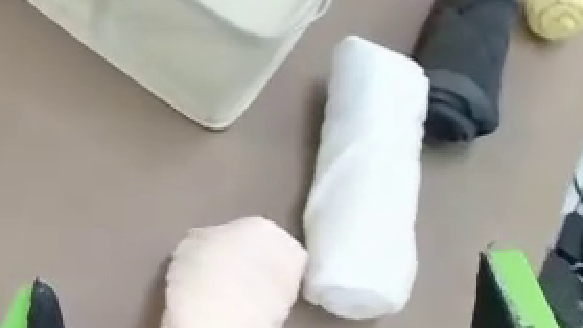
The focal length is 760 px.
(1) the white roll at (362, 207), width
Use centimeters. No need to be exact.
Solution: 8 cm, roughly.
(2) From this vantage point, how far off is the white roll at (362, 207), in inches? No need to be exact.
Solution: That's 21 in.
